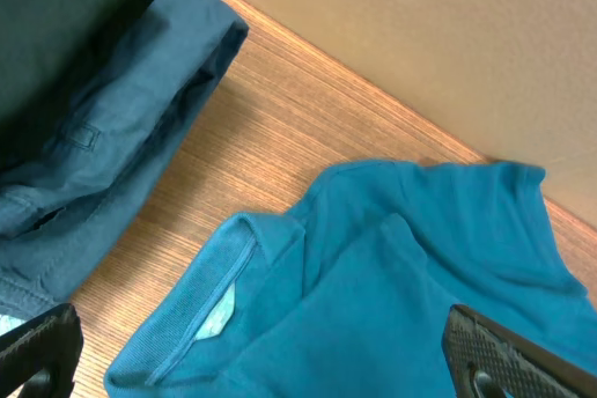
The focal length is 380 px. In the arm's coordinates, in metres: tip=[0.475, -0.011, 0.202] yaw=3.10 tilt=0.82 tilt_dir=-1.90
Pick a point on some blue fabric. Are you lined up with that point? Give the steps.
Blue fabric: pixel (12, 255)
Spot straight below the gripper: (182, 316)
Error right in the picture ≈ -0.100 m
Error up in the picture ≈ 0.032 m
Picture right, in the arm's axes = (cos(yaw), sin(yaw)) = (cos(3.10), sin(3.10)) = (-0.999, 0.042)
Picture up, in the arm's axes = (-sin(yaw), cos(yaw)) = (-0.042, -0.999)
Move = error right × picture right + error up × picture up = -0.100 × (-0.999, 0.042) + 0.032 × (-0.042, -0.999) = (0.099, -0.036) m
New position = tip + move = (0.475, -0.011) + (0.099, -0.036) = (0.574, -0.047) m
Length of the move = √(0.099² + (-0.036)²) = 0.105 m
Lined up (within 0.02 m)? 0.105 ≥ 0.02, so no
